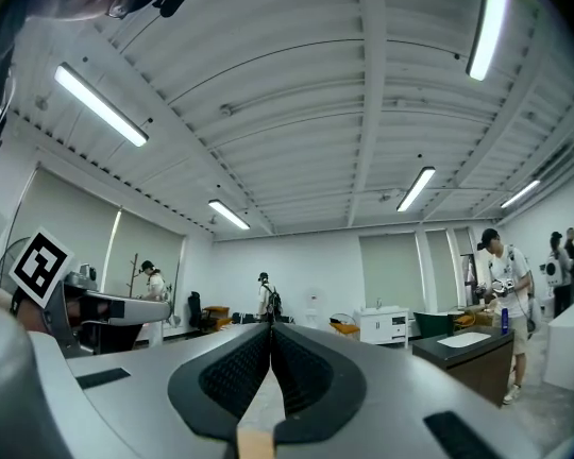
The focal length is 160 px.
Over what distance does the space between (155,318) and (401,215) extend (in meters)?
4.41

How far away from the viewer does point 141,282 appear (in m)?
2.36

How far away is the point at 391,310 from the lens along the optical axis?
2623mm

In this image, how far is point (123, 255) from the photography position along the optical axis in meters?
2.10

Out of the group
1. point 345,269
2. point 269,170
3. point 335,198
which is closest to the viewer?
point 269,170

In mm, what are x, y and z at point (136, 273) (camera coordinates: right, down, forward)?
(-2919, 804, 2299)

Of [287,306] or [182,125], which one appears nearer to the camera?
[182,125]

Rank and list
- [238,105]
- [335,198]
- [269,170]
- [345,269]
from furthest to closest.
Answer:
[345,269] > [335,198] > [269,170] > [238,105]

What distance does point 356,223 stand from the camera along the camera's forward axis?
365.5 centimetres

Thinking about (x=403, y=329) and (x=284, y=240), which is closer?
(x=403, y=329)

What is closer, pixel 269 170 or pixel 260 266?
pixel 269 170

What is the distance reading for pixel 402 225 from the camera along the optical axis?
11.945 ft

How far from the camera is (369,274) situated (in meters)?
3.40

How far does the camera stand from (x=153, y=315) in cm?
14.6

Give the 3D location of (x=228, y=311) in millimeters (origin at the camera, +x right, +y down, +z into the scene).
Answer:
(-1480, 2082, 3591)

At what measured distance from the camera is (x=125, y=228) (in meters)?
2.21

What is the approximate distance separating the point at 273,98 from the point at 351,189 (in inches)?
75.58

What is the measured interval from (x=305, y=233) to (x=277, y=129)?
9.055 ft

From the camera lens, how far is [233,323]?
3.42m

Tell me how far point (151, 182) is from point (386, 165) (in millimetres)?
3701

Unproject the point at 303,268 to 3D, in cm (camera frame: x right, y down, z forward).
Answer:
(39.6, 91.5, 372.8)

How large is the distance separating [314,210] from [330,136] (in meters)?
1.79

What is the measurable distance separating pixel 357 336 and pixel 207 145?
4.09m
